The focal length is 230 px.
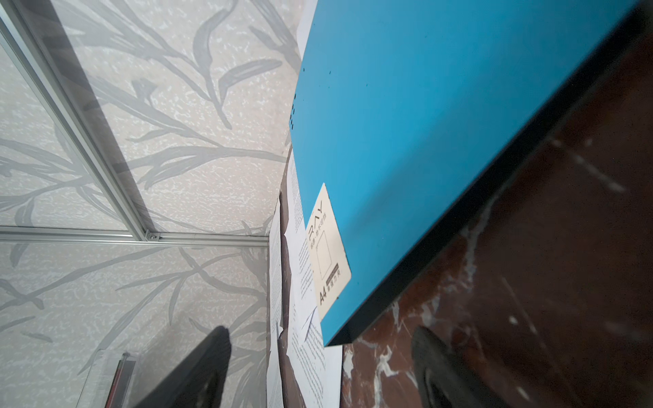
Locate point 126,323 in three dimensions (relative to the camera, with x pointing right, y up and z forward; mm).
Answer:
(-535, -307, 637)

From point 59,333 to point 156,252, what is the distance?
0.886 ft

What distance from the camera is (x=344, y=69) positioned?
0.171m

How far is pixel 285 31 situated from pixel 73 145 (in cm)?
43.0

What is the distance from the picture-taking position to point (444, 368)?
0.229ft

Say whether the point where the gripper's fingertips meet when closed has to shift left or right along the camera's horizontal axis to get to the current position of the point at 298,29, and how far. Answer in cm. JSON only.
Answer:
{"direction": "left", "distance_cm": 2.8}

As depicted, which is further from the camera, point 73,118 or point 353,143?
point 73,118

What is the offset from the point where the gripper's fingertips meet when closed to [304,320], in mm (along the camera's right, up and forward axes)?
(-16, -79, 183)

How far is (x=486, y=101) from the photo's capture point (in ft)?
0.229

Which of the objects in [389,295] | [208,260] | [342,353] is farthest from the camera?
[208,260]

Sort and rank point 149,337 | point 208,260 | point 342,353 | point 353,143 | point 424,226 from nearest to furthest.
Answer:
point 424,226
point 353,143
point 342,353
point 149,337
point 208,260

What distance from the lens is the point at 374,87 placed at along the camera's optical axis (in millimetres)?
128

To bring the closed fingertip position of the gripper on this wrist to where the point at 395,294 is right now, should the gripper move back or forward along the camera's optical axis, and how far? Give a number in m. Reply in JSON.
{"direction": "forward", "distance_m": 0.022}

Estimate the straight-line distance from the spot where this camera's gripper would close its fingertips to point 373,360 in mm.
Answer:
65

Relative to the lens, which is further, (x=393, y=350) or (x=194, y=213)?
(x=194, y=213)

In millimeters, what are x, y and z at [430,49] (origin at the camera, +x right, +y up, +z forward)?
(45, 59, 92)

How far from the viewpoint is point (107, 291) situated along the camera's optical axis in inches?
26.09

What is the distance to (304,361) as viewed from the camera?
268mm

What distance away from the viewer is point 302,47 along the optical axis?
1.177ft

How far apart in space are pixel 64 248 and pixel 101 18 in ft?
2.259

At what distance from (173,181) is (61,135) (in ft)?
0.676

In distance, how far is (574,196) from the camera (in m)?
0.058

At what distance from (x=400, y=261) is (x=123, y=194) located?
70.0cm

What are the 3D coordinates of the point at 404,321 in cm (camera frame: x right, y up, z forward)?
(4.3, -5.4, 11.4)

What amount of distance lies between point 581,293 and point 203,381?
0.107m

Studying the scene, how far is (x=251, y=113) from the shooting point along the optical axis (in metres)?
0.455

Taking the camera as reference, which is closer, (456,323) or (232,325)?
(456,323)
